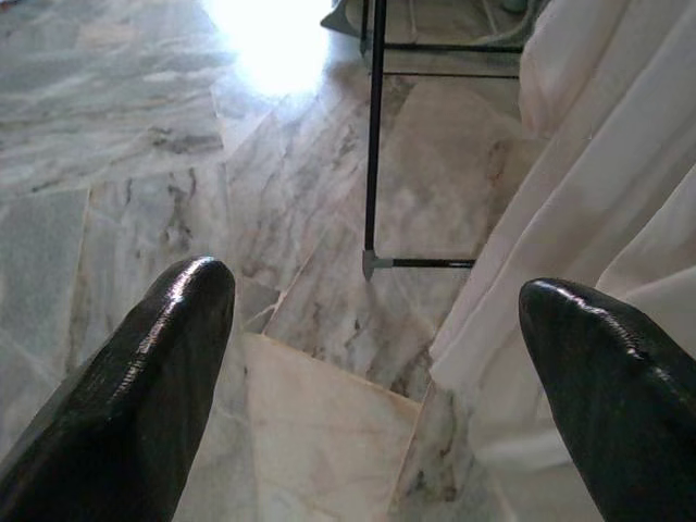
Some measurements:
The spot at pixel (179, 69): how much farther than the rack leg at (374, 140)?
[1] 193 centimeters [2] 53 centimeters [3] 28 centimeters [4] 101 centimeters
2
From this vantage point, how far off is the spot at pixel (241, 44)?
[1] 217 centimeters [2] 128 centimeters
2
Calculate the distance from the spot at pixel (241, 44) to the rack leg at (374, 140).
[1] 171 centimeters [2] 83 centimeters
2
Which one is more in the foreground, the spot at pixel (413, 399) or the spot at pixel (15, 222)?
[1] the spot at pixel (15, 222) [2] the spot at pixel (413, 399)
2
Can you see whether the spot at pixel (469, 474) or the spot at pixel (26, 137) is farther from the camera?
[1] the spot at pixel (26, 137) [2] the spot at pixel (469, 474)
1
